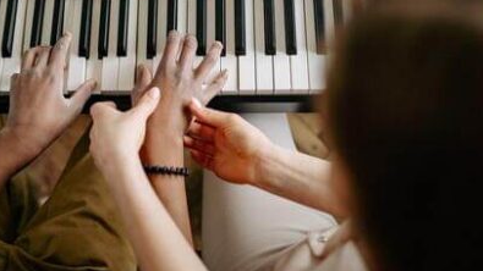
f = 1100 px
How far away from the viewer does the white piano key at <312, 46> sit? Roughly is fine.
I'd estimate 1.5 m.
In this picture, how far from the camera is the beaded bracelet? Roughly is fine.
The depth is 1.5 m.
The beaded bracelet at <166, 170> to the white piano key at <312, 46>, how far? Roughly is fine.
They're about 0.3 m apart.
